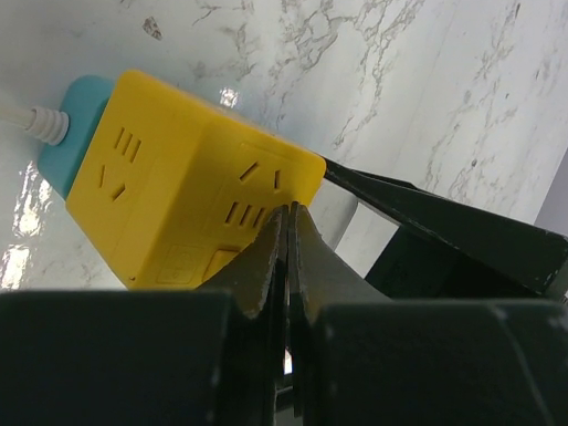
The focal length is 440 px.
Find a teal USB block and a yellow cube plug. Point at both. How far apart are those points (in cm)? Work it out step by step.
Teal USB block: pixel (87, 94), depth ≈ 16.7 cm
Yellow cube plug: pixel (178, 185), depth ≈ 11.9 cm
Difference across the image ≈ 5.8 cm
Depth difference = 16.7 - 11.9 = 4.8 cm
Distance = √(difference across the image² + depth difference²) = √(5.8² + 4.8²) = 7.5 cm
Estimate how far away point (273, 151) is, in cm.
13.7
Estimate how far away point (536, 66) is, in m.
0.516
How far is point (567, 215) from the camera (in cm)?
76.4
